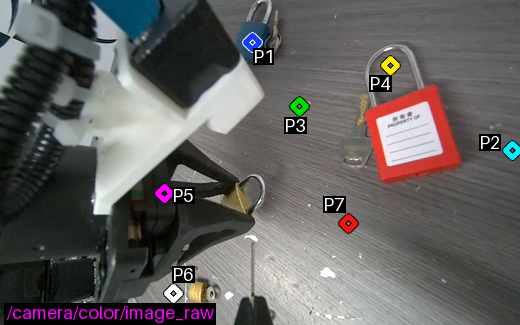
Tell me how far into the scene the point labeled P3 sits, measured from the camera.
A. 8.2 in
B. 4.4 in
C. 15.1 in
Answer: A.
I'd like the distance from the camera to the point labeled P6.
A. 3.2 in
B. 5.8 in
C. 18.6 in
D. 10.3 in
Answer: D.
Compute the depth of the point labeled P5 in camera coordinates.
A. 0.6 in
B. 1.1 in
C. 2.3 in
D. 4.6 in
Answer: D.
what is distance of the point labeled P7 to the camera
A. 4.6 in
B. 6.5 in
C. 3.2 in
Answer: B.
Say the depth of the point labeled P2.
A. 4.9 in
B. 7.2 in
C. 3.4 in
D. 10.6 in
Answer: A.
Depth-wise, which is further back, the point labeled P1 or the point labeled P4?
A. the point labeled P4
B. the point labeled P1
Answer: B.
